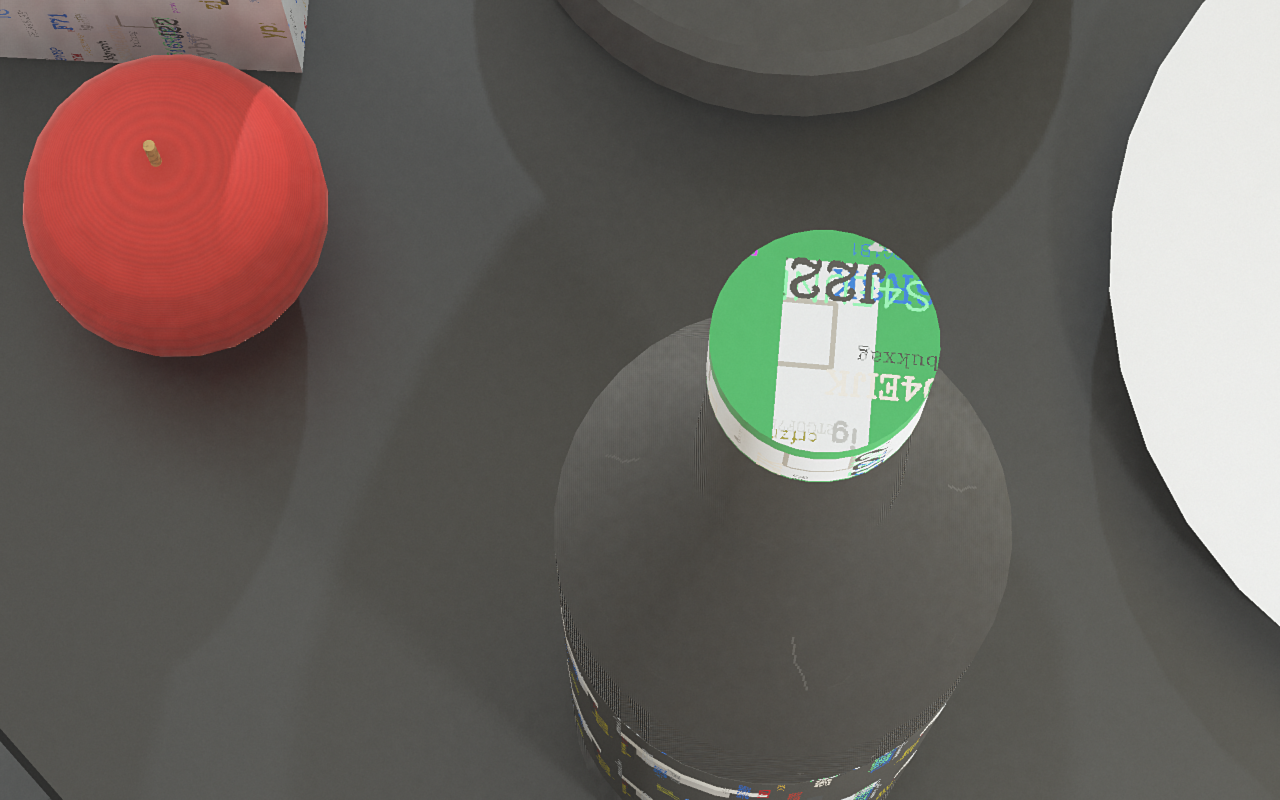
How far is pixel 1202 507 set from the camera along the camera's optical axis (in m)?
0.685

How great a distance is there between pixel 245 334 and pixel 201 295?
22 millimetres

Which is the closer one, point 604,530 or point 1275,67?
point 604,530

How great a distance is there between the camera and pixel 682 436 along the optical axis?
1.542 feet

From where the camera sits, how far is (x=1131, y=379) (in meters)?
0.691

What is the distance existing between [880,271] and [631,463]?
92mm

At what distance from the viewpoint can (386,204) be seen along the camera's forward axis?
0.723 meters

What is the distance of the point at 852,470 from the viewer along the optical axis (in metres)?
0.412

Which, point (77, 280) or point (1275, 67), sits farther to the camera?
point (1275, 67)

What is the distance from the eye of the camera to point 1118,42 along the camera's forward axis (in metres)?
0.734

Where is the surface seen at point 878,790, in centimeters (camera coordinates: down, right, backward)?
(7.7, 4.7, -61.1)

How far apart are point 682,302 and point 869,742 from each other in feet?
0.734

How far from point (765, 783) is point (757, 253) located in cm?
15.9

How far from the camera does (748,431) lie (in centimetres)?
40.4

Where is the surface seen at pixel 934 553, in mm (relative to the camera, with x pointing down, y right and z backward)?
(24, 46, -481)

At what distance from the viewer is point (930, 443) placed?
0.479m

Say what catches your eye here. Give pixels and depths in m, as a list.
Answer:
- bottle [779, 539]: 0.451 m

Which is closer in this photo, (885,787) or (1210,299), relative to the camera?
(885,787)
